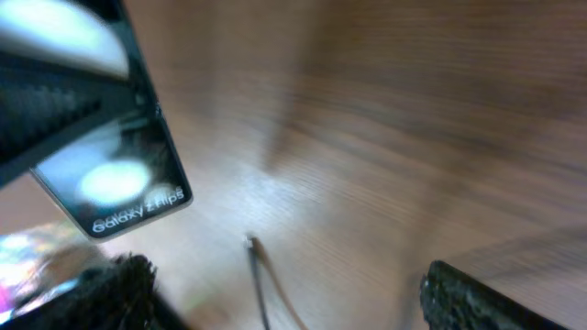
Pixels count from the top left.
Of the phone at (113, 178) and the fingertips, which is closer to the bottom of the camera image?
the fingertips

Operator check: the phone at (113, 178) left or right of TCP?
left

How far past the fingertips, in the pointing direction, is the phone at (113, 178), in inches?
3.3 in

